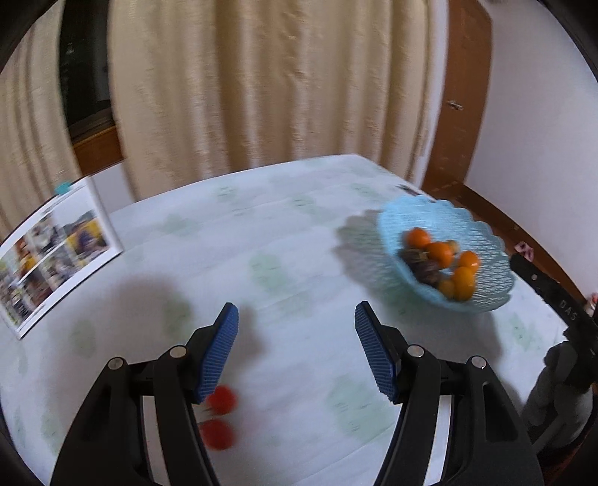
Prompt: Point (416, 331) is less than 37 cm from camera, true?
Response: yes

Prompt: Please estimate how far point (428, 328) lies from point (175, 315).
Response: 28.4 cm

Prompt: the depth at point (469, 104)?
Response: 116.9 cm

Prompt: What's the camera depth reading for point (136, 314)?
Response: 21.9 cm

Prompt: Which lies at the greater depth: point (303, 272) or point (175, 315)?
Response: point (303, 272)

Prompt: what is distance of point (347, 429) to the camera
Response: 14.5 cm

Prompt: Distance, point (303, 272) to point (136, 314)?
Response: 21.5 cm

